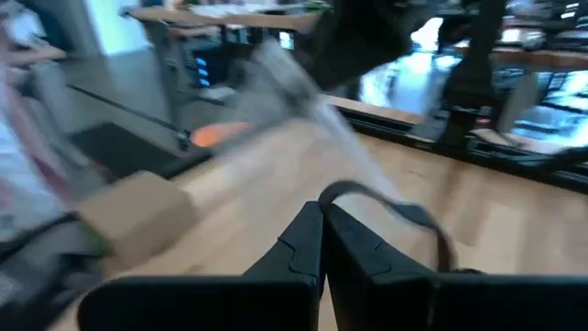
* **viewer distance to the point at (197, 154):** 56.5 cm.
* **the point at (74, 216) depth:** 38.0 cm.
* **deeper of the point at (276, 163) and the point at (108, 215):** The point at (276, 163).
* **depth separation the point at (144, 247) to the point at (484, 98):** 12.4 cm.
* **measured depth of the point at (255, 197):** 47.0 cm.
